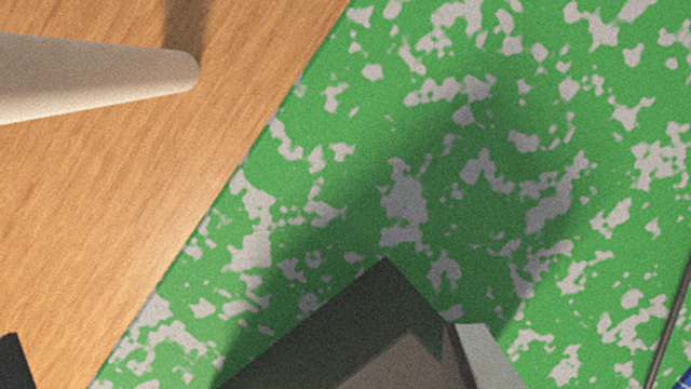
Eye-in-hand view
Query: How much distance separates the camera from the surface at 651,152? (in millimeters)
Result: 181 mm
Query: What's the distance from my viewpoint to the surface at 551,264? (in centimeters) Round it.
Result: 19 cm
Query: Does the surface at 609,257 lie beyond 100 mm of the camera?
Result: Yes
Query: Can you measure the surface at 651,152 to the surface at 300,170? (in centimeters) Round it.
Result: 15 cm
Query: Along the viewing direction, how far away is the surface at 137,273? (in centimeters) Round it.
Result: 112 cm
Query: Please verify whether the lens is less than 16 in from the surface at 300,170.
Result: Yes
